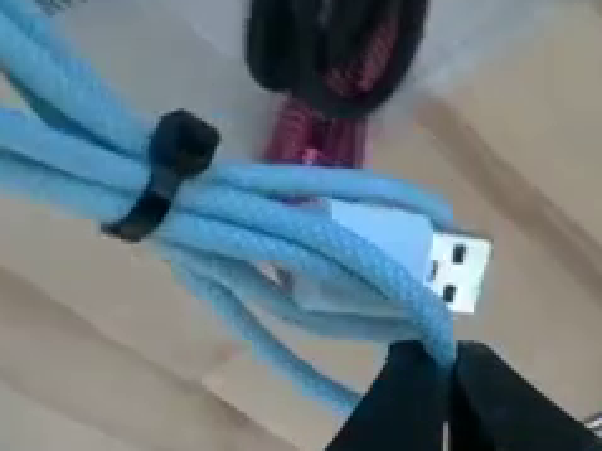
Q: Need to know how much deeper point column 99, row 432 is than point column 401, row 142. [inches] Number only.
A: 3.5
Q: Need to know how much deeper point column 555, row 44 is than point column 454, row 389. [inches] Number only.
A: 4.6
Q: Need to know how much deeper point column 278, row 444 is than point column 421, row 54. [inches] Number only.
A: 4.6
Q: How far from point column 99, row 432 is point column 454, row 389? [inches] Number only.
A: 9.9
